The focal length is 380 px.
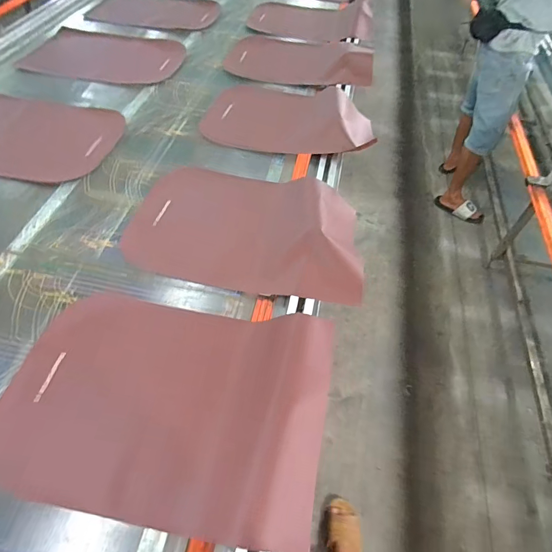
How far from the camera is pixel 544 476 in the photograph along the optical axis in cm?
125.9

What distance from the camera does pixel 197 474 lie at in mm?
626

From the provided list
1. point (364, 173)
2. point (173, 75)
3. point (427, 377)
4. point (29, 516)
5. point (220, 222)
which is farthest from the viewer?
point (364, 173)

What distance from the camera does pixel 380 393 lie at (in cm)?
147.4

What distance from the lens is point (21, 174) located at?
1.27 meters

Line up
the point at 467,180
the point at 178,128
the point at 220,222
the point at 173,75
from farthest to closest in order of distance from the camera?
the point at 467,180 > the point at 173,75 > the point at 178,128 > the point at 220,222

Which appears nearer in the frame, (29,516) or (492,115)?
(29,516)

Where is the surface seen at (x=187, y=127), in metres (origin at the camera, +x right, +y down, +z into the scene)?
(-0.286, -0.479, 1.216)

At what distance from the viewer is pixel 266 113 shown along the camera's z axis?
4.262 ft

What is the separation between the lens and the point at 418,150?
2.66 m

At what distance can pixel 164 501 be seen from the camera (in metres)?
0.60

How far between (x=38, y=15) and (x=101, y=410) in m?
1.72

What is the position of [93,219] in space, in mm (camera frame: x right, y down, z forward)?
(-463, -143, 958)

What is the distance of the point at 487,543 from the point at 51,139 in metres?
1.94

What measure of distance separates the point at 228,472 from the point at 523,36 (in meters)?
1.71

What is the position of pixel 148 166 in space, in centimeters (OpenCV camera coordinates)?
(-36.2, -31.1, 107.3)

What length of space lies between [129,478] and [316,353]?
379mm

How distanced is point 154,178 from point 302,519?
0.88 m

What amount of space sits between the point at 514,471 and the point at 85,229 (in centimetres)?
155.3

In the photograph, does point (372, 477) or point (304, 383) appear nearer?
point (304, 383)

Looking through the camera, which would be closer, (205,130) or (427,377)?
(205,130)

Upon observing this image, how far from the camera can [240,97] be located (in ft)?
4.42

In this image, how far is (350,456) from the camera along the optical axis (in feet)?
4.36
